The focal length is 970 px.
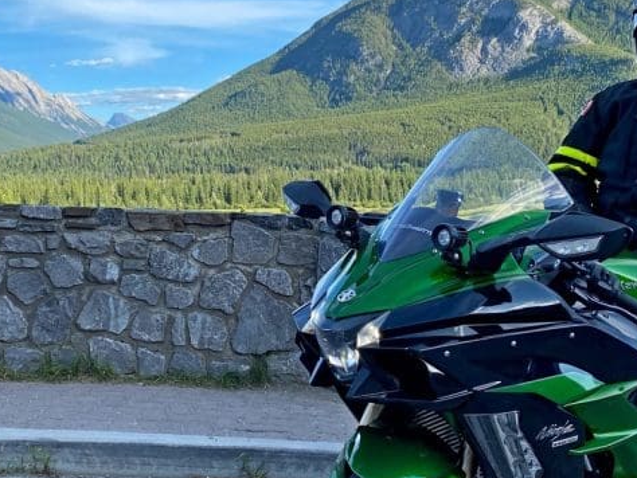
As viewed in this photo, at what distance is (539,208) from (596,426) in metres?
0.64

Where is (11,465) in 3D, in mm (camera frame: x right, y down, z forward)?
(-1595, 1178, 4970)

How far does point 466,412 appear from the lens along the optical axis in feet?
8.60

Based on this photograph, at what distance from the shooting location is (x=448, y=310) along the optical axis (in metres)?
2.55

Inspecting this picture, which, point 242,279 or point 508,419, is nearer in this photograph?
point 508,419

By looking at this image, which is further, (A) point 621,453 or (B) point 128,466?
(B) point 128,466

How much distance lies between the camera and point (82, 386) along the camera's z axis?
6323 mm

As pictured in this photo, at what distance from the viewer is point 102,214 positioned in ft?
21.4

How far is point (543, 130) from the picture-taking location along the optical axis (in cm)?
4895

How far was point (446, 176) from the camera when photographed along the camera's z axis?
9.85 ft

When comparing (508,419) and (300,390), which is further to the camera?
(300,390)

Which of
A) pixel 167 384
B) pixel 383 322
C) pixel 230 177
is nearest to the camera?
pixel 383 322

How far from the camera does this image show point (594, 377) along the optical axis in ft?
9.16

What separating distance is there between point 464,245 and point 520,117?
79.4 m

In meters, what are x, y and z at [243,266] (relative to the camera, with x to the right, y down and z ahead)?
(-0.51, 0.19, 6.64)

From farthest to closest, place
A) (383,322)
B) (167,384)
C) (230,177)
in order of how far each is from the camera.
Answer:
(230,177) → (167,384) → (383,322)

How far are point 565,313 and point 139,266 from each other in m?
4.31

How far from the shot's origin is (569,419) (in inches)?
108

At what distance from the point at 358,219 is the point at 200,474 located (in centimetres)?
244

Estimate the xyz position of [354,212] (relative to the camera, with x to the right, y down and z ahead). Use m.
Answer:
(0.11, -0.08, 3.03)

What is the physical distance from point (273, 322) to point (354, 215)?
367cm

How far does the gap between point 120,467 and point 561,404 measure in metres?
2.92

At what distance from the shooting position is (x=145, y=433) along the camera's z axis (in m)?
5.22
